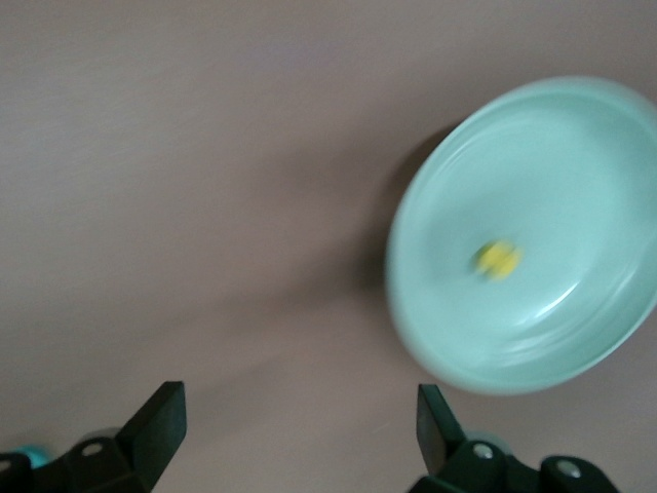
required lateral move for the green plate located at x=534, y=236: right
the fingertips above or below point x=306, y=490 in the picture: above
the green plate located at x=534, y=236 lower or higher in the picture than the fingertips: higher
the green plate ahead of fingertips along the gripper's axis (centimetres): 10.8
